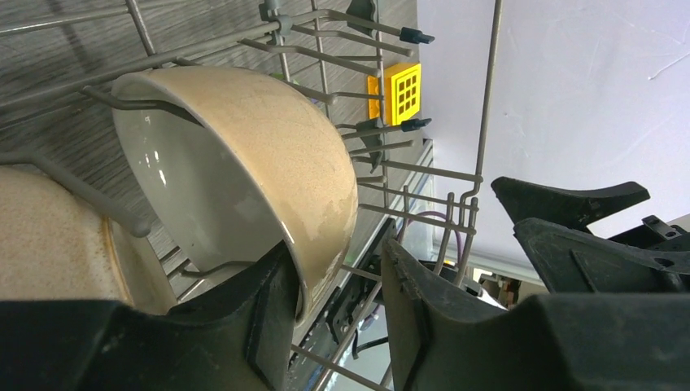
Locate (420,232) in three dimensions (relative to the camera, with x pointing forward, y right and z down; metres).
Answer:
(0.728, 0.156, 0.072)

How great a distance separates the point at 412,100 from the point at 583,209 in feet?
0.80

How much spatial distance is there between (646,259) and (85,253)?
0.27 meters

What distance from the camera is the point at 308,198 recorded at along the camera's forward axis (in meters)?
0.12

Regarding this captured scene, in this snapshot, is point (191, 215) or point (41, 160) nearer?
point (41, 160)

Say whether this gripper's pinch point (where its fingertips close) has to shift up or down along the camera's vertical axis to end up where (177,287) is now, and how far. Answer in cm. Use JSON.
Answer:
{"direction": "down", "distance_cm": 4.2}

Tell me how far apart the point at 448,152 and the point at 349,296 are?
0.36 meters

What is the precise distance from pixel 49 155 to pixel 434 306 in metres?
0.18

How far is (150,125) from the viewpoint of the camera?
16.1 cm

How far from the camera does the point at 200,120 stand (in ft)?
0.33

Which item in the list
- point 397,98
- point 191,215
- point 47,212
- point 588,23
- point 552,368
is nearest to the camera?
point 552,368

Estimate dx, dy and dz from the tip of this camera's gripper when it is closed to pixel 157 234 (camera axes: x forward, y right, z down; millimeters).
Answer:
(65, -112, 4)

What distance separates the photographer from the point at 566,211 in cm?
29.9

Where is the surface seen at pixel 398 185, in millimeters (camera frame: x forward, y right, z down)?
(571, 87, -20)

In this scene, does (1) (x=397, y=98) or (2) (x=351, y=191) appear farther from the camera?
(1) (x=397, y=98)

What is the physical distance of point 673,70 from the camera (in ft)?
1.46

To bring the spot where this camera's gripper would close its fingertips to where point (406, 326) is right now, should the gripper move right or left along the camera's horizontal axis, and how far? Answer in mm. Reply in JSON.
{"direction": "right", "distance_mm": 17}

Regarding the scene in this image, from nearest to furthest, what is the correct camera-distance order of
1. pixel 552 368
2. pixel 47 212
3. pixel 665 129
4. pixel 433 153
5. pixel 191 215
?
pixel 552 368, pixel 47 212, pixel 191 215, pixel 665 129, pixel 433 153

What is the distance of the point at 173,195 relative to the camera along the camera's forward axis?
0.605 ft

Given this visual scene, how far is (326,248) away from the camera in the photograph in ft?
0.40

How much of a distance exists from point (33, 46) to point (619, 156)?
26.85 inches

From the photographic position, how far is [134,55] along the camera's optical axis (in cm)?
18.4

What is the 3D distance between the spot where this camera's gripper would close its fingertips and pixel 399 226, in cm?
46.6

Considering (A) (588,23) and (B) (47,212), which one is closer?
(B) (47,212)

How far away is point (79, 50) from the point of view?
0.16 metres

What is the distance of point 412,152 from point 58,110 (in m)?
0.51

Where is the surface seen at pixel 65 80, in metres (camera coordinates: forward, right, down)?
(0.159, -0.128, -0.054)
